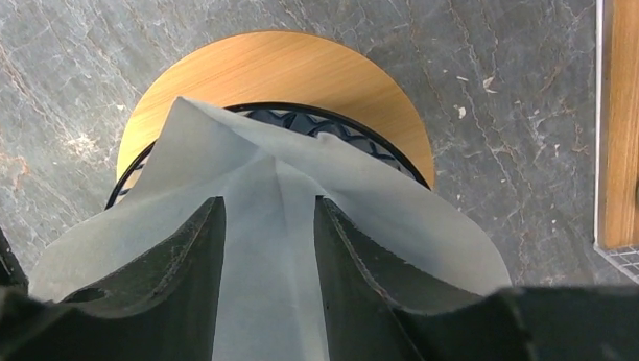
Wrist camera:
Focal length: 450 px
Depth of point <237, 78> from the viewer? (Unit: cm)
Close to 15.3 centimetres.
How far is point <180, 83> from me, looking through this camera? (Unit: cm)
Point <180, 83> sits about 15.1 centimetres away.
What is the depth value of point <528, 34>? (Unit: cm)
30.1 centimetres.
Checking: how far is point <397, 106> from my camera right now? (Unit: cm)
About 16.2 centimetres.
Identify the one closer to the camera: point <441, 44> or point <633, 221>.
Going with point <441, 44>.
